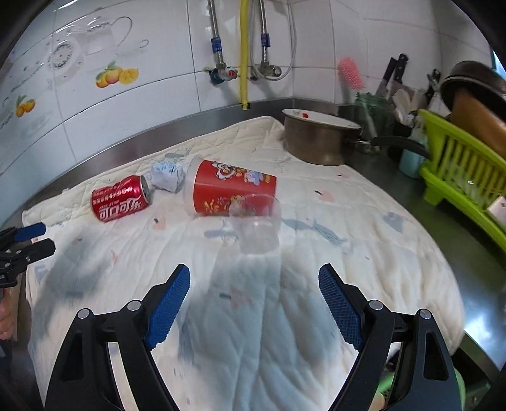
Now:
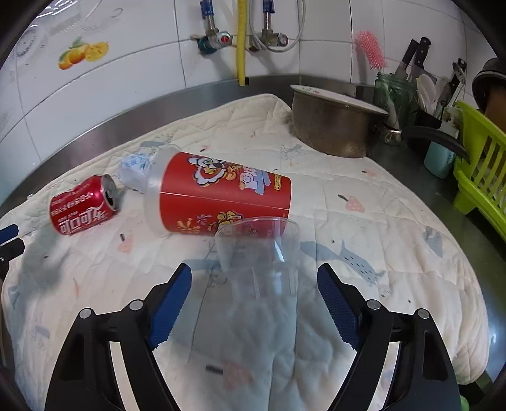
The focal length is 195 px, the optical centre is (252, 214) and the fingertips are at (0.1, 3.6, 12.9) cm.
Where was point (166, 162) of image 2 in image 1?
[198, 165]
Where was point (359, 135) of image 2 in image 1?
[335, 147]
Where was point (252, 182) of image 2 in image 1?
[251, 178]
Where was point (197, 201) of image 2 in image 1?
[218, 188]
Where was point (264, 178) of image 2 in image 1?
[259, 176]
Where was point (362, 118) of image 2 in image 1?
[336, 133]
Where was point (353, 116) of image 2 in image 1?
[329, 133]
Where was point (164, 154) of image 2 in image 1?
[195, 160]
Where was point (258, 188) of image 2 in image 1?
[256, 182]
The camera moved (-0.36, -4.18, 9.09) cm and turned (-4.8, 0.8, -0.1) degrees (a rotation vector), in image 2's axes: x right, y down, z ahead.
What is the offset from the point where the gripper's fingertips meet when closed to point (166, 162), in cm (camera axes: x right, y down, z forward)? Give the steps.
Same point in image 1: (198, 165)
Lens distortion: too large to triangulate
Estimated depth ≈ 14.6 cm
Right of the camera ≈ -7.1 cm
Down from the camera ≈ -4.3 cm
From the fingertips = (right, down, depth) − fingertips = (-7.1, -4.3, 14.6) − (0.1, 3.6, 12.9) = (-7.2, -7.9, 1.7) cm
If I closed now, would that point be between the fingertips? no
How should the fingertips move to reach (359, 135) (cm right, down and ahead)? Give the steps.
Same point in image 1: (335, 147)
Lens distortion: too large to triangulate
Estimated depth ≈ 25.8 cm
Right of the camera ≈ 17.1 cm
Down from the camera ≈ -12.7 cm
From the fingertips = (right, down, depth) − fingertips = (17.1, -12.7, 25.8) − (0.1, 3.6, 12.9) = (17.0, -16.3, 12.9) cm
If I closed now, would that point be between the fingertips? no
